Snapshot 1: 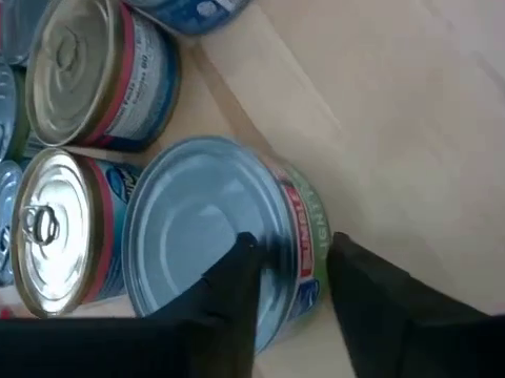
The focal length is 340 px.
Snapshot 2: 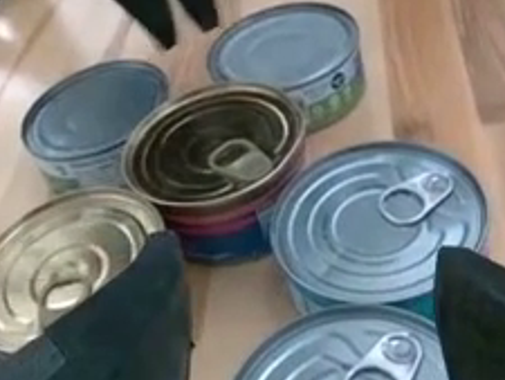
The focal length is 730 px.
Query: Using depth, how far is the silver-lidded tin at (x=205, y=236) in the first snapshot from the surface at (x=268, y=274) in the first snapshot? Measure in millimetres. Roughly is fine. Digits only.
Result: 30
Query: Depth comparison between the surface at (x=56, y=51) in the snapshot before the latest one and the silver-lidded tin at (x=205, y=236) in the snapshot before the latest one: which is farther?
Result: surface at (x=56, y=51) in the snapshot before the latest one
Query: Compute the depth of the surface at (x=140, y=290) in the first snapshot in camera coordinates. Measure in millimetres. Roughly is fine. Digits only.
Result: 138
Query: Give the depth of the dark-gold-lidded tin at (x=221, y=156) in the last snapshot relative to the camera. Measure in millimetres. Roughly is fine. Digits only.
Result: 328
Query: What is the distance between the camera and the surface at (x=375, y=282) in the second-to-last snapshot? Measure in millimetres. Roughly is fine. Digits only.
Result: 71
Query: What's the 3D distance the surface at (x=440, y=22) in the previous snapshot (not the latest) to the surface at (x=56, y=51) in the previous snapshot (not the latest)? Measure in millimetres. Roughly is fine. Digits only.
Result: 191
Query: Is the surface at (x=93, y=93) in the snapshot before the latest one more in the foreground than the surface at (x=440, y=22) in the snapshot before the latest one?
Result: no
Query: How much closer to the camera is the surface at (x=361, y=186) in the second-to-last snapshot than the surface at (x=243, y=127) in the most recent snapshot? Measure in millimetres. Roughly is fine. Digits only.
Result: 215
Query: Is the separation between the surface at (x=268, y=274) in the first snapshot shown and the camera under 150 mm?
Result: yes
